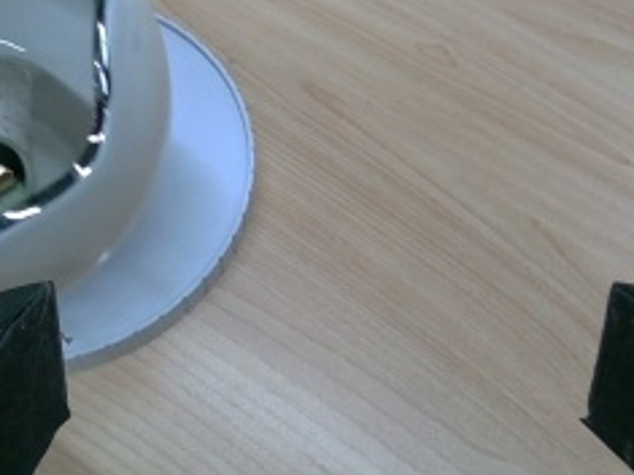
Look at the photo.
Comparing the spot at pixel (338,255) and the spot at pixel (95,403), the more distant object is the spot at pixel (338,255).
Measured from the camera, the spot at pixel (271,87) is 26.8 centimeters away.
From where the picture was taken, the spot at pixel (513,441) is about 21.2 centimeters away.
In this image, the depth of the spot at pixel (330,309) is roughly 22.4 centimeters.
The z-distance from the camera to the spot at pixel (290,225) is 23.7 centimeters.
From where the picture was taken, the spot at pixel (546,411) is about 22.0 centimeters away.
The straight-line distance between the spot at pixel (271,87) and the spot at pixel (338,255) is 8.7 centimeters.
